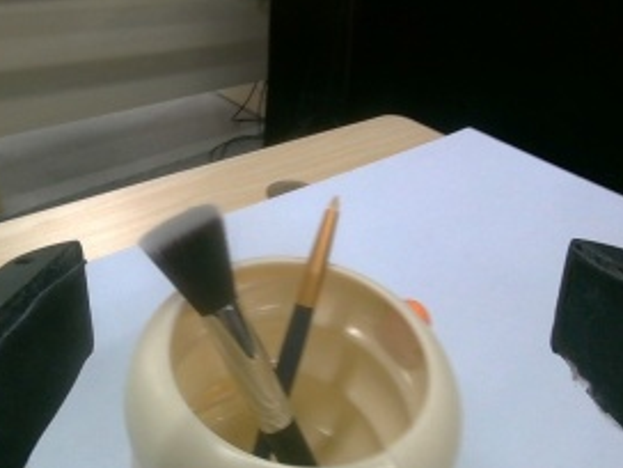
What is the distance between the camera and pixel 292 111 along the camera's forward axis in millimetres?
1467

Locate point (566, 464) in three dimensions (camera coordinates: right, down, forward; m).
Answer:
(0.120, 0.109, 0.245)

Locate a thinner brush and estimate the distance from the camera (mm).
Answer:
(312, 285), 174 mm

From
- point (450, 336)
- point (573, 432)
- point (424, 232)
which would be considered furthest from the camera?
point (424, 232)

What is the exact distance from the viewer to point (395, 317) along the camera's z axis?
17.0 cm

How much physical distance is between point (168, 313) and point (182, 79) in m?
1.61

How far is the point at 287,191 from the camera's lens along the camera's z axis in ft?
1.47

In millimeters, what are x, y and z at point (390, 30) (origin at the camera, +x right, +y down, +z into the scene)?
(199, -519, 1283)

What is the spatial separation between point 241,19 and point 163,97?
39.2 centimetres

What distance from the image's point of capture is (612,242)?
0.42 m

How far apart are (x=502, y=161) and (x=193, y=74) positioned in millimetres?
1362

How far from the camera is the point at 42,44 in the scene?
1238mm

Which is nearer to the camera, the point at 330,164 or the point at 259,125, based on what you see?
the point at 330,164

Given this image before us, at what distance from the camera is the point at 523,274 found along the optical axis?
0.37 meters

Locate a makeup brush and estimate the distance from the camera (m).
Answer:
[202,281], 0.145 m

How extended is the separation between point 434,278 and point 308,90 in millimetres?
1188

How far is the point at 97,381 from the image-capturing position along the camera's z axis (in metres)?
0.24

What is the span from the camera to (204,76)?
5.553ft

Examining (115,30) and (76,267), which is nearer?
(76,267)

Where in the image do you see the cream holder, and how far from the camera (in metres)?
(289, 409), 0.168 metres
